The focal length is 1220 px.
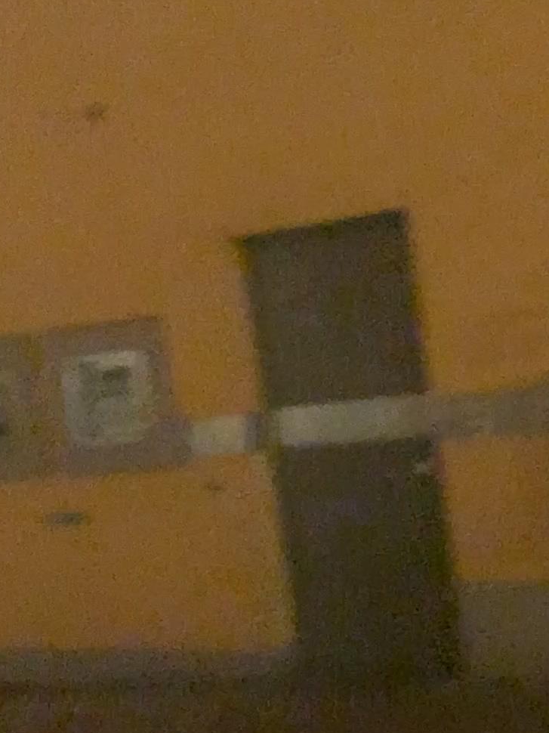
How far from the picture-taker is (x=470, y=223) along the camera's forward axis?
4915 millimetres

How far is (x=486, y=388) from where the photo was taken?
4941mm

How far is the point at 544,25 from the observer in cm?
467

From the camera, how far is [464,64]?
486 cm
